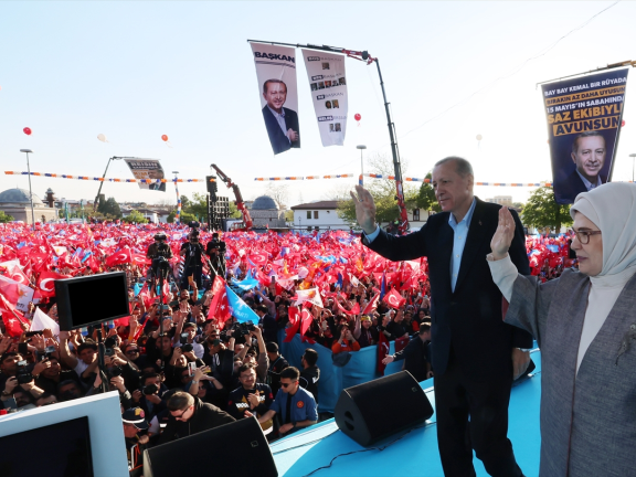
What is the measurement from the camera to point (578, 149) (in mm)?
6920

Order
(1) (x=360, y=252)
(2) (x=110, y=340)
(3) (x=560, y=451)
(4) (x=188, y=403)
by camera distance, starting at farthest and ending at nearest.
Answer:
(1) (x=360, y=252) → (2) (x=110, y=340) → (4) (x=188, y=403) → (3) (x=560, y=451)

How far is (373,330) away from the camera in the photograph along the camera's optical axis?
25.0 ft

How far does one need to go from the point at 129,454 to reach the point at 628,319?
3978 mm

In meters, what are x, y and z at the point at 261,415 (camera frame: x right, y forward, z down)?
(-0.60, 4.56, 1.86)

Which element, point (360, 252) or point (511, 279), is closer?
point (511, 279)

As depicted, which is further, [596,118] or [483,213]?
[596,118]

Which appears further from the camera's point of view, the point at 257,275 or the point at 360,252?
the point at 360,252

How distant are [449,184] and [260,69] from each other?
255 inches

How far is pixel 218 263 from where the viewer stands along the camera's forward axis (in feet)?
35.2

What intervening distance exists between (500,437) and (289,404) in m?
2.81

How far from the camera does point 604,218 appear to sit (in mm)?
1334

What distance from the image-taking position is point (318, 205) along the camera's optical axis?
75.9 meters

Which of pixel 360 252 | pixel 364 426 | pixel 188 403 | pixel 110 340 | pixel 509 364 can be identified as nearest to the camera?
pixel 509 364

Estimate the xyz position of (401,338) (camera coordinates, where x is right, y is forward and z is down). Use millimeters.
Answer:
(1374, 7151, 1648)

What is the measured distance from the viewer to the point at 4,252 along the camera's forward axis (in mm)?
13113

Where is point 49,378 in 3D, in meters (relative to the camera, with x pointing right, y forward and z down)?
(-3.05, 4.97, 1.59)

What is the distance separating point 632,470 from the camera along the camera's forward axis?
133 centimetres

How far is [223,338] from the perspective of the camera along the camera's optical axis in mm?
6730

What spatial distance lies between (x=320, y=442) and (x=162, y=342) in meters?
3.17

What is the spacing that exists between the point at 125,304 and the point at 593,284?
98.9 inches

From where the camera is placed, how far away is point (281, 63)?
25.8ft

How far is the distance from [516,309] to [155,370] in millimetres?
4655
